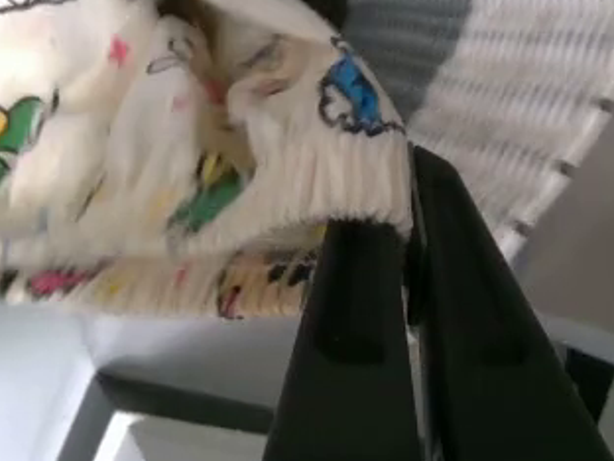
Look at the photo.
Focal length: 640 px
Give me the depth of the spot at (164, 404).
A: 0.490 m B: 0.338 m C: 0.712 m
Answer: C
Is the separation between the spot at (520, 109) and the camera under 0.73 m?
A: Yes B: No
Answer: A
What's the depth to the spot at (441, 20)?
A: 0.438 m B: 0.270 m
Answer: A
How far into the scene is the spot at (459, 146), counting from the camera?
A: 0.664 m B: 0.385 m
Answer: B
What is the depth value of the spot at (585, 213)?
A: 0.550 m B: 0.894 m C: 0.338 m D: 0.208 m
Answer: B
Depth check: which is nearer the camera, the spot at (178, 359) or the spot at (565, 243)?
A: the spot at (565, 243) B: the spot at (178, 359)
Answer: B
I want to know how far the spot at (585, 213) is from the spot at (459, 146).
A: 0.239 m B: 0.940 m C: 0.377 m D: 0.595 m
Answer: D
